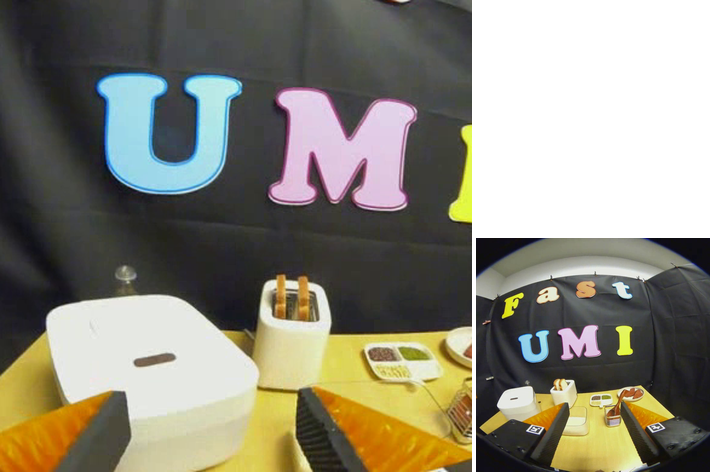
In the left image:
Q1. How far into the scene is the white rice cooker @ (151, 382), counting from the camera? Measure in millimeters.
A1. roughly 385 millimeters

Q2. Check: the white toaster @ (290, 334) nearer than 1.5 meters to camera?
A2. yes

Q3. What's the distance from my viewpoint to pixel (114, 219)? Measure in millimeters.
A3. roughly 869 millimeters

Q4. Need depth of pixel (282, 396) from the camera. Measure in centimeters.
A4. roughly 64.9 centimeters

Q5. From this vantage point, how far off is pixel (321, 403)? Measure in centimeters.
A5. roughly 13.0 centimeters

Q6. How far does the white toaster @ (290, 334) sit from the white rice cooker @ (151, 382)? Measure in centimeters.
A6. roughly 29.3 centimeters

